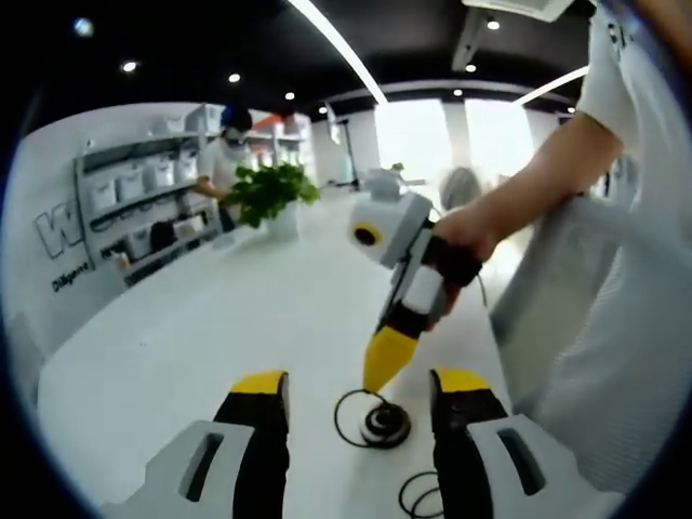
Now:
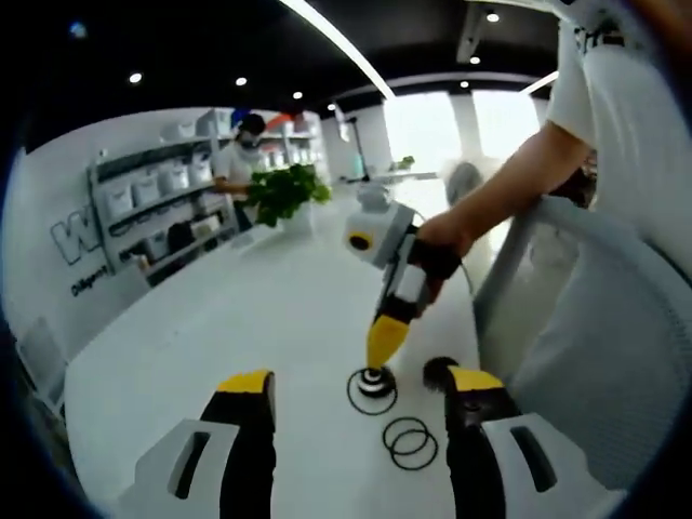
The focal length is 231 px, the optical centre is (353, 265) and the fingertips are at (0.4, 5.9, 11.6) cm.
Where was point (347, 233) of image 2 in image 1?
[352, 224]
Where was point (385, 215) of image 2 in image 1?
[397, 206]
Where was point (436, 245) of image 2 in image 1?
[454, 245]
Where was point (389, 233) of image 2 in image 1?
[402, 226]
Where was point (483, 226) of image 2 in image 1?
[508, 227]
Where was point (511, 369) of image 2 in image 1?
[532, 393]
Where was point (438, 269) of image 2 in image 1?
[456, 274]
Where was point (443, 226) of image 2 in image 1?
[464, 223]
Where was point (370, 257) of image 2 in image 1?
[377, 254]
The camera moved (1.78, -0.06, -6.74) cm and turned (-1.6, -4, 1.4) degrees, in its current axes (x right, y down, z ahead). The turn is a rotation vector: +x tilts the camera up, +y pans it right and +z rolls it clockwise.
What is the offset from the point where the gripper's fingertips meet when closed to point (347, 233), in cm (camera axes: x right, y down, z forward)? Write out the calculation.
In image 1: (352, 224)
Lens distortion: small
Corrected for the turn = (352, 224) rotated by (1.6, 4, -1.4) degrees = (367, 217)
Parallax in x = 367 - 347 = 20 px
Pixels from centre = 367 - 353 = 14 px
Depth = (focal length * move right - pixels from centre * move ahead) / parallax = (231 * 1.78 - 14 * (-6.74)) / 20 = (411.18 - (-94.36)) / 20 = 505.54 / 20 = 25.3 cm
Right of the camera = (x - centre x) * depth / focal length = (347 - 353) * 25.3 / 231 = -0.7 cm
Down from the camera = (y - centre y) * depth / focal length = (233 - 265) * 25.3 / 231 = -3.5 cm
Offset = (right, down, depth) - fingertips = (-0.7, -3.5, 25.3) - (0.4, 5.9, 11.6) = (-1.1, -9.4, 13.7) cm
Between the fingers? no
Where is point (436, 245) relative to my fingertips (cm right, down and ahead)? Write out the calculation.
In image 1: (454, 245)
Lens distortion: too large to triangulate
Estimated depth: about 24.9 cm
Right of the camera: about 9.4 cm
Down from the camera: about -2.3 cm
Offset = (right, down, depth) - fingertips = (9.4, -2.3, 24.9) - (0.4, 5.9, 11.6) = (9.0, -8.2, 13.3) cm
Between the fingers? no
